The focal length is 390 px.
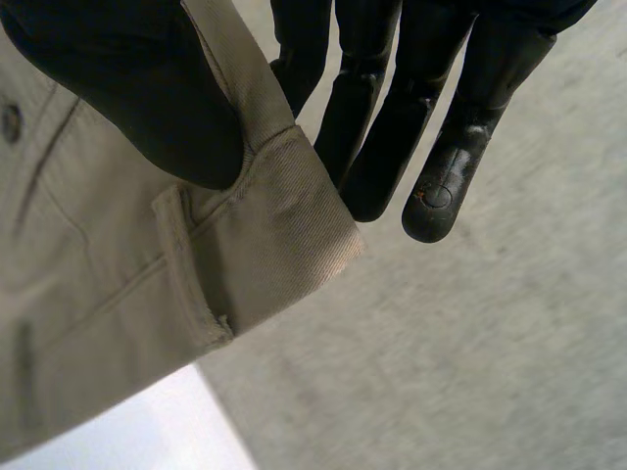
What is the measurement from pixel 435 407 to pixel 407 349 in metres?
0.110

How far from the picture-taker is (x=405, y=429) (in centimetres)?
67.9

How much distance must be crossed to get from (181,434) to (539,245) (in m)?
0.684

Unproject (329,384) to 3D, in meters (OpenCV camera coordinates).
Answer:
(0.036, 0.282, 0.711)

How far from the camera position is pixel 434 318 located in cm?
68.3

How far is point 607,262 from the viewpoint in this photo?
2.084 ft

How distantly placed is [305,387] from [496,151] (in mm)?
553

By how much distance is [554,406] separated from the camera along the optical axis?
0.636 meters

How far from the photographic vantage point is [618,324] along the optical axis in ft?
2.051

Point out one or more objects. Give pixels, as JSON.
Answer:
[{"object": "shorts", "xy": [147, 273]}]

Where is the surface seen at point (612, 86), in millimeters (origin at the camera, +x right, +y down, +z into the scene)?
(517, -248, 653)

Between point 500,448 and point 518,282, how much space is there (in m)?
0.283

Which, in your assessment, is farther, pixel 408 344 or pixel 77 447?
pixel 408 344

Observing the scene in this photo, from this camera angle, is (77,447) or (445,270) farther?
(445,270)

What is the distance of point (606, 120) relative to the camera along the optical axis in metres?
0.651

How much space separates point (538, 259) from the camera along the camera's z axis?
657 millimetres

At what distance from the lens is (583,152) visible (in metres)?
0.655
